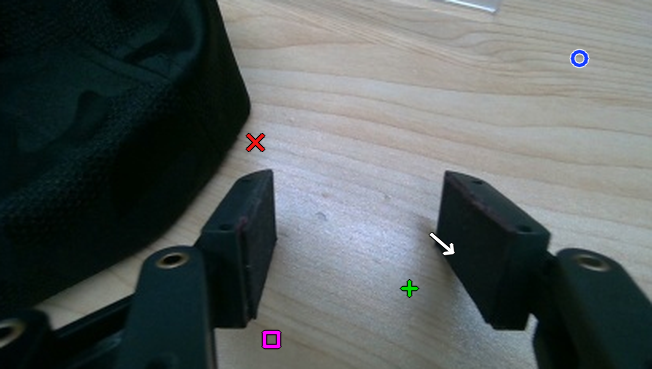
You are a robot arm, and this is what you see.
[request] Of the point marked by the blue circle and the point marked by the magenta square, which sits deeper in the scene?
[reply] The point marked by the blue circle.
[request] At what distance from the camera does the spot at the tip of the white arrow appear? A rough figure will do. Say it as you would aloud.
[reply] Four inches.
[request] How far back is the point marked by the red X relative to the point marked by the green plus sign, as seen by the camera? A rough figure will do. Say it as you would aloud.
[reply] One inch.
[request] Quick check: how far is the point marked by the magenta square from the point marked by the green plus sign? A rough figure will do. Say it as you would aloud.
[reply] Two inches.
